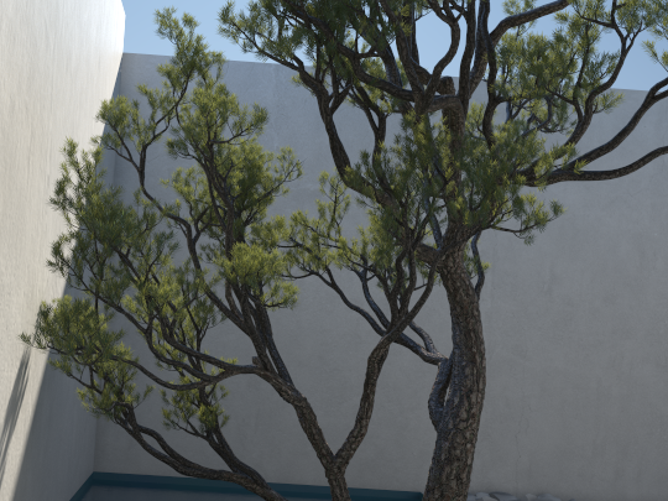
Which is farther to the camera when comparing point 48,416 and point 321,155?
point 321,155

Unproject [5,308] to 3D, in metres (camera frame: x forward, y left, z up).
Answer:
(3.65, 1.12, -0.20)

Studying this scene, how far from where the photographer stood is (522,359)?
7330 mm

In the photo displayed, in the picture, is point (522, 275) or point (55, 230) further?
point (522, 275)

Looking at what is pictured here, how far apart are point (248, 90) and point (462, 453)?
3.73 meters

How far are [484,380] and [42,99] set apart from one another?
2031 mm

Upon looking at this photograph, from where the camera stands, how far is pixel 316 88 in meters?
4.13

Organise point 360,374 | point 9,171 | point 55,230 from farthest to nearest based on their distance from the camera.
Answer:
point 360,374 > point 55,230 > point 9,171

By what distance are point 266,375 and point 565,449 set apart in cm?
395

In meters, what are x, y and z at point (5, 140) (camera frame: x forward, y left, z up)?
(3.49, 1.06, 0.36)

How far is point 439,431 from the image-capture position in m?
4.25

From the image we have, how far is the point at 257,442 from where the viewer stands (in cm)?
710

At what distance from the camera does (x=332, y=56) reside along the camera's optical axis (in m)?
3.69

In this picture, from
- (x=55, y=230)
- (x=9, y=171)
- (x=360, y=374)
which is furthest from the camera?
(x=360, y=374)

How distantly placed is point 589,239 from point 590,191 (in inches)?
12.6

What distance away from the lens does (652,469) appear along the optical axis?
7372 mm

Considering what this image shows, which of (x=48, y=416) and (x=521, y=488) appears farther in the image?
(x=521, y=488)

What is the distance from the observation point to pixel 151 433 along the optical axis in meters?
4.27

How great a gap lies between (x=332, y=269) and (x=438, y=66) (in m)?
3.89

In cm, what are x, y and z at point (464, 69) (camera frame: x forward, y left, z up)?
(383, -44, 62)

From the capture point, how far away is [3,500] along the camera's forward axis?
3.81 meters

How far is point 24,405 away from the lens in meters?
4.14

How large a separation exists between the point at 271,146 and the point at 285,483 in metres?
2.21
